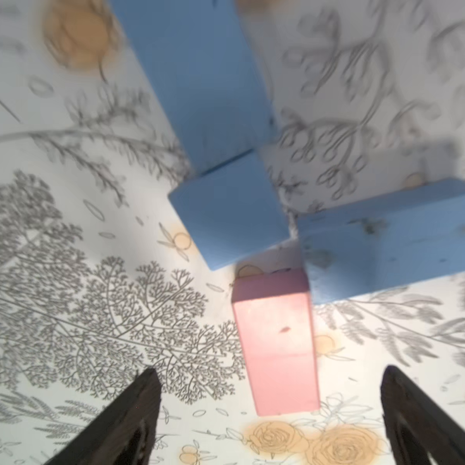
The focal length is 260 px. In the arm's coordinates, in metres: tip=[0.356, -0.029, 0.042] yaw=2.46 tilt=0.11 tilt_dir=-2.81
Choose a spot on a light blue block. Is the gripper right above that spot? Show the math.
Light blue block: pixel (226, 204)
Spot straight below the gripper: (265, 355)
Error right in the image ≈ -0.012 m
Error up in the image ≈ 0.059 m
Image right, in the arm's axes = (cos(yaw), sin(yaw)) = (cos(2.46), sin(2.46)) = (-0.777, 0.630)
Image up, in the arm's axes = (-sin(yaw), cos(yaw)) = (-0.630, -0.777)
Move = error right × image right + error up × image up = -0.012 × (-0.777, 0.630) + 0.059 × (-0.630, -0.777) = (-0.028, -0.053) m
New position = tip + move = (0.356, -0.029) + (-0.028, -0.053) = (0.328, -0.082) m
Distance to move = √((-0.028)² + (-0.053)²) = 0.060 m
Lined up (within 0.02 m)? 0.060 ≥ 0.02, so no
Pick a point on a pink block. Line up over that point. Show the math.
Pink block: pixel (269, 297)
Spot straight below the gripper: (265, 355)
Error right in the image ≈ 0.001 m
Error up in the image ≈ 0.025 m
Image right, in the arm's axes = (cos(yaw), sin(yaw)) = (cos(2.46), sin(2.46)) = (-0.777, 0.630)
Image up, in the arm's axes = (-sin(yaw), cos(yaw)) = (-0.630, -0.777)
Move = error right × image right + error up × image up = 0.001 × (-0.777, 0.630) + 0.025 × (-0.630, -0.777) = (-0.017, -0.019) m
New position = tip + move = (0.356, -0.029) + (-0.017, -0.019) = (0.339, -0.048) m
Distance to move = √((-0.017)² + (-0.019)²) = 0.025 m
Lined up before moving (within 0.02 m)? 0.025 ≥ 0.02, so no
